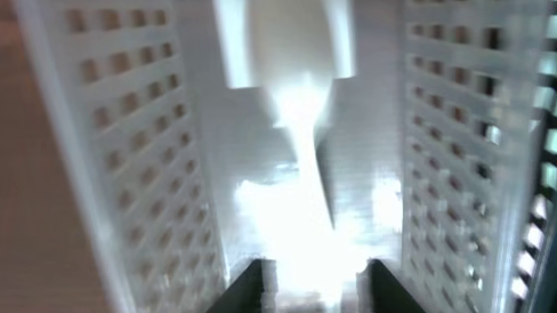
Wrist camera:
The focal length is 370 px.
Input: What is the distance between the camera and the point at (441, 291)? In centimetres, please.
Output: 16.0 cm.
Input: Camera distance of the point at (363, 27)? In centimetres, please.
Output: 16.8 cm.
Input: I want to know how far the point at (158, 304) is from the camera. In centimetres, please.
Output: 14.1 cm.
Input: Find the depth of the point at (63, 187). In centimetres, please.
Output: 20.8 cm.
